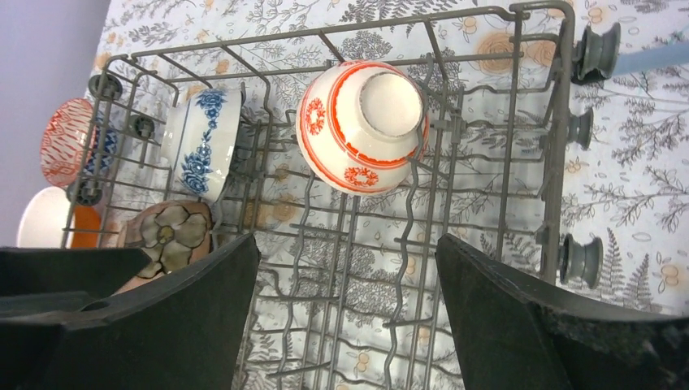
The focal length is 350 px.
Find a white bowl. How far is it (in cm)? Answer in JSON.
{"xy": [360, 110], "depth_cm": 24.2}
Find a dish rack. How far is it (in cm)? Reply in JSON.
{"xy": [307, 369], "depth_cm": 32.6}
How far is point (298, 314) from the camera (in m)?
0.34
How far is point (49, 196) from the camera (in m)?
0.45
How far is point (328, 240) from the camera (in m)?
0.34
